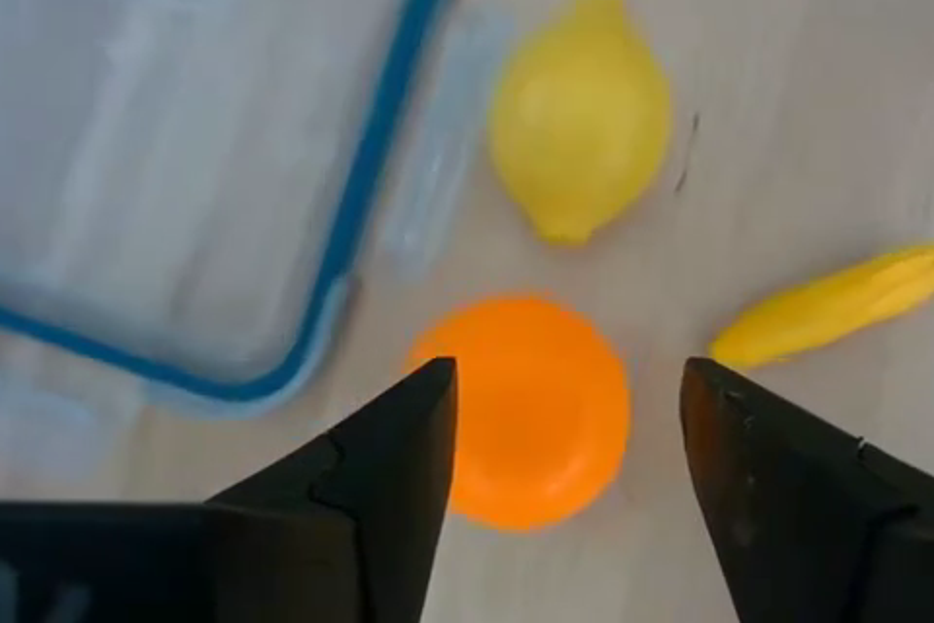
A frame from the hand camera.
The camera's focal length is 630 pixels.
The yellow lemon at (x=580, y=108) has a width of 0.04 m.
